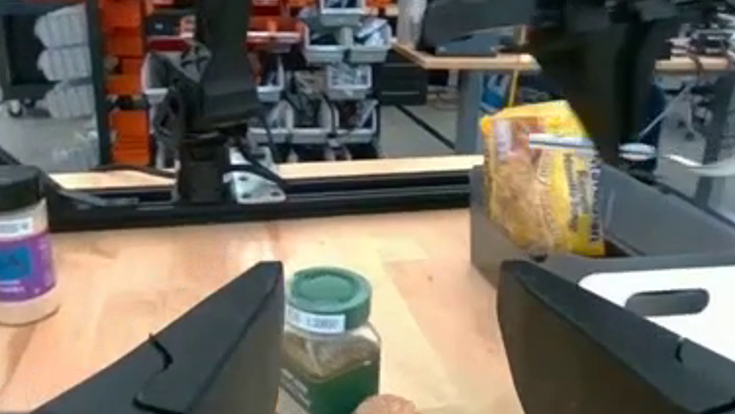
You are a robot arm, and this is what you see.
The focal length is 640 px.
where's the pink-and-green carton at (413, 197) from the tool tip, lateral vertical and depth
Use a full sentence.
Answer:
I can't spot any pink-and-green carton.
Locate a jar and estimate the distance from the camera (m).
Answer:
(326, 360), 0.300 metres
